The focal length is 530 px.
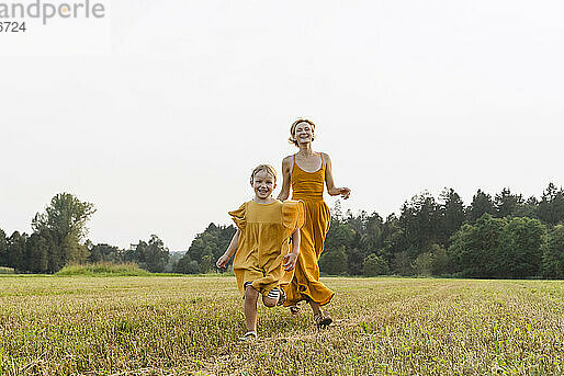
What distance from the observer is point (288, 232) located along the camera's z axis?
564 centimetres

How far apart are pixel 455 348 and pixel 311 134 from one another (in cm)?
362

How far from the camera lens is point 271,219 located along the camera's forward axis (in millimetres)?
5613

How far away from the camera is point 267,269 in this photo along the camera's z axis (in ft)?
18.2

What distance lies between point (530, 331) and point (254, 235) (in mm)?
2781

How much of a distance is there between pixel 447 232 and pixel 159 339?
74.3m

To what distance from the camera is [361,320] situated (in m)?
6.36

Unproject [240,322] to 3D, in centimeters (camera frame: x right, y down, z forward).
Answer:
(-48, 157, 614)

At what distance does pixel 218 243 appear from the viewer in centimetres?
7928

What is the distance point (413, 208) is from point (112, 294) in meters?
70.1

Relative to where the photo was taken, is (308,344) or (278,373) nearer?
(278,373)

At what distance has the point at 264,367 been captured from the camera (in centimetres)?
356

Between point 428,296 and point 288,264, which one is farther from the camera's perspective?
point 428,296

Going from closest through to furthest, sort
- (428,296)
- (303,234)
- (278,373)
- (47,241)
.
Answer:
1. (278,373)
2. (303,234)
3. (428,296)
4. (47,241)

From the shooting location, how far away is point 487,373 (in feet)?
10.0

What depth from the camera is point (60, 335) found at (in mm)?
5013

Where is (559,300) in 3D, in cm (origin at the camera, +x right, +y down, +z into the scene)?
(488, 199, 940)

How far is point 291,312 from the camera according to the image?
738 cm

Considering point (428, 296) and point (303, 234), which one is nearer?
point (303, 234)

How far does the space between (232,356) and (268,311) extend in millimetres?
3284

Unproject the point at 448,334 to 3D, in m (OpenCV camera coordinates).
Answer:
(1.46, 1.30, 4.68)

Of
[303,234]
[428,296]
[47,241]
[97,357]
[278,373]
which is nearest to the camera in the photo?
[278,373]

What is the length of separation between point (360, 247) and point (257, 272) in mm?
70147
